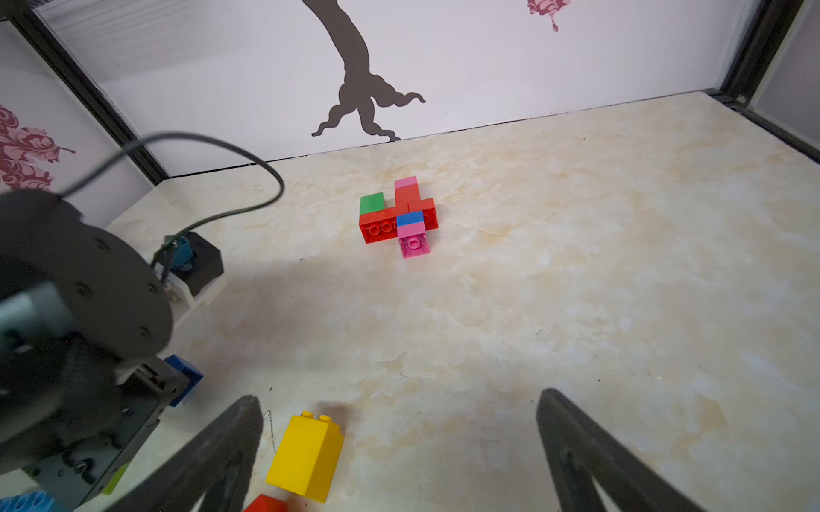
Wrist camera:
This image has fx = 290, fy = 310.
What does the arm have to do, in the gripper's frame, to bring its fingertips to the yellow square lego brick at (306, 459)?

0.064 m to the left / 0.118 m down / 0.050 m forward.

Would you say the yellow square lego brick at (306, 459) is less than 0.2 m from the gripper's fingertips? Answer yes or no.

Yes.

